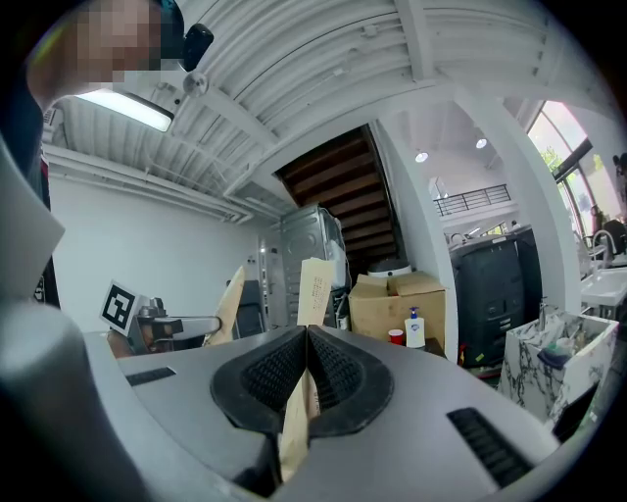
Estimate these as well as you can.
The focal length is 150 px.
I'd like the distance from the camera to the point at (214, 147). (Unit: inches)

About 53.9 in.

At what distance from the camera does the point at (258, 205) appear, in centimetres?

About 230.6 cm.

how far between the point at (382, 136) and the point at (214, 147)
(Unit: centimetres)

About 195.7 cm.

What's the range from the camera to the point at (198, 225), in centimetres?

About 203.0 cm.

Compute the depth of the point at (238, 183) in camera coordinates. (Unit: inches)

About 67.5 in.

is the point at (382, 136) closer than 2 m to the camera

Yes.

